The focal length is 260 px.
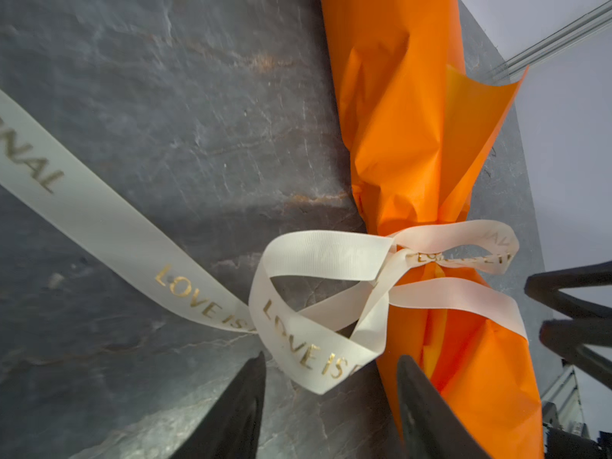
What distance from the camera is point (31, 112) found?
4.77 inches

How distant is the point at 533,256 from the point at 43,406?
27.74 inches

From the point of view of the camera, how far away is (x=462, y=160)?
0.168m

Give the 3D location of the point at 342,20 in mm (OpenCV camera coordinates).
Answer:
(27, -141, 182)

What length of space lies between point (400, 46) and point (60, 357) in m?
0.225

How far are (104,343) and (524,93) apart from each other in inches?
35.23

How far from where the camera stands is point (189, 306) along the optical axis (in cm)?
14.3

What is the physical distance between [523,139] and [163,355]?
0.827 metres

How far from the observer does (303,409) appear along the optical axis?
17.0cm

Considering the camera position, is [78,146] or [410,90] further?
[410,90]

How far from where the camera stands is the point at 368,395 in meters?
0.202

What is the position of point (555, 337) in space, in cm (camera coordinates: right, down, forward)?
(13.1, 5.3, 12.6)

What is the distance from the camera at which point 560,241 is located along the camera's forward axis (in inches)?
21.71

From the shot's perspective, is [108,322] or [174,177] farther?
[174,177]

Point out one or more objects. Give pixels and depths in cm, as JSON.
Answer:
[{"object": "cream printed ribbon", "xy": [323, 254], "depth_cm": 14.3}]

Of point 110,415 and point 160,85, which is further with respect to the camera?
point 160,85

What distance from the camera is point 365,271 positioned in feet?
0.507

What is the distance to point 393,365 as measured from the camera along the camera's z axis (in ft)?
0.562
